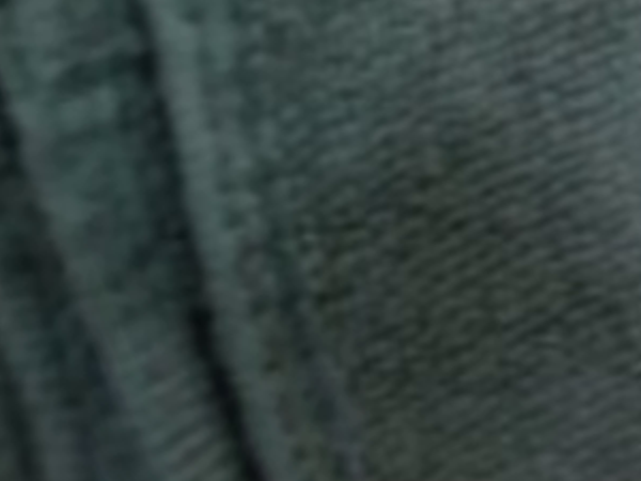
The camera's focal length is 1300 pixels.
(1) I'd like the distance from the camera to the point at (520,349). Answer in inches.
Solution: 4.5 in
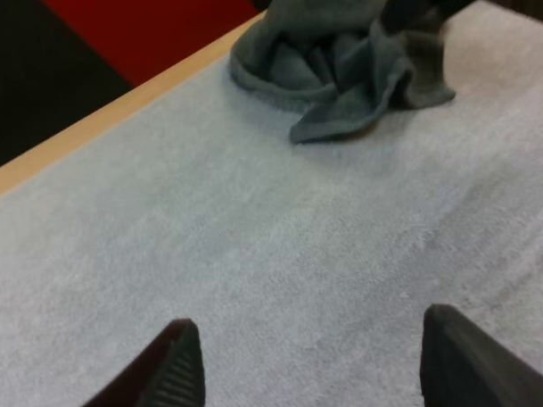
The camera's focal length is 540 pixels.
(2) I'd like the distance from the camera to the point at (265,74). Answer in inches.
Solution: 24.5 in
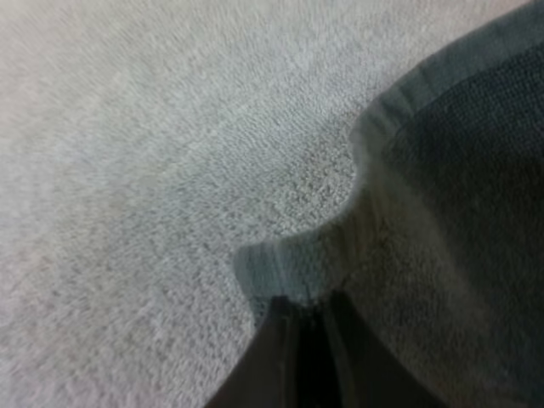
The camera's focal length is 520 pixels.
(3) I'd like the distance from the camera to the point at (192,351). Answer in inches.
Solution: 8.0 in
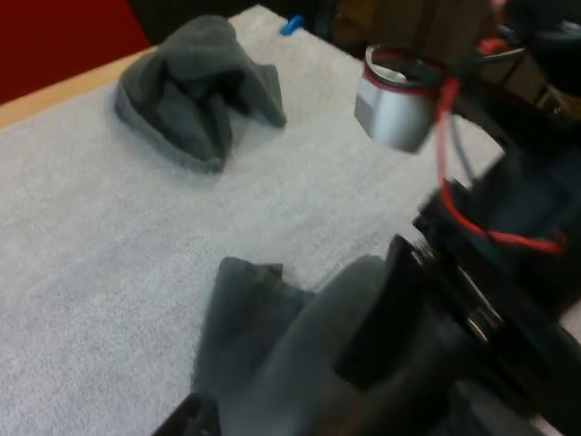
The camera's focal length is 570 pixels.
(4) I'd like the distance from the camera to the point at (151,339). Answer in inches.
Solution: 17.3 in
